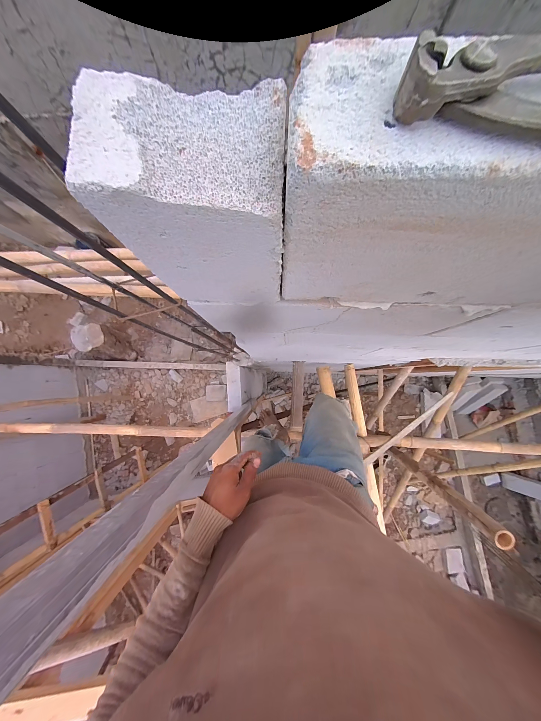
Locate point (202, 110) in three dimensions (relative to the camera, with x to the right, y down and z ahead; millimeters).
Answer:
(-42, -153, 154)

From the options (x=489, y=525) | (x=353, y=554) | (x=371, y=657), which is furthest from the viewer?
(x=489, y=525)

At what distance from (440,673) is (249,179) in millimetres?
347

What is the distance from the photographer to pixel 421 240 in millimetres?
179

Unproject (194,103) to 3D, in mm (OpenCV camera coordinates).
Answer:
(-47, -159, 155)

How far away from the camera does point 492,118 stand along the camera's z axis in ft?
0.36

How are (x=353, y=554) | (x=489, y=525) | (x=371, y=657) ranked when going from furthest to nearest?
(x=489, y=525) > (x=353, y=554) > (x=371, y=657)

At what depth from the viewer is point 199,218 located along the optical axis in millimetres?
160

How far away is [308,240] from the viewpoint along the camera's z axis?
0.598 feet

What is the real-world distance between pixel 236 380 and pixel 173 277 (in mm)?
1075

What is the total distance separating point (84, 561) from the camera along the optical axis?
8.00 inches

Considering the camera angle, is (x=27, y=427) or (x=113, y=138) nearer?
(x=113, y=138)

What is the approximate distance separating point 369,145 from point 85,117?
15.7cm

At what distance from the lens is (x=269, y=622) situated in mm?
217

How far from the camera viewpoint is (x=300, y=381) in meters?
1.23

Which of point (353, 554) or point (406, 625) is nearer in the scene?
point (406, 625)

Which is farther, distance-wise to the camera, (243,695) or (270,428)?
(270,428)

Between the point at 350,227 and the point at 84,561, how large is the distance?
1.067 ft

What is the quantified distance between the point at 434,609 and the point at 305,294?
0.32m

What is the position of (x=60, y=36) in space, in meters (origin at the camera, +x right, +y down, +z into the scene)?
(-1.050, -1.623, 1.256)

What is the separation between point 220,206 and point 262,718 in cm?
32.4

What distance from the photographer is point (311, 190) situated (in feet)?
0.45

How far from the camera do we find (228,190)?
14.8 cm
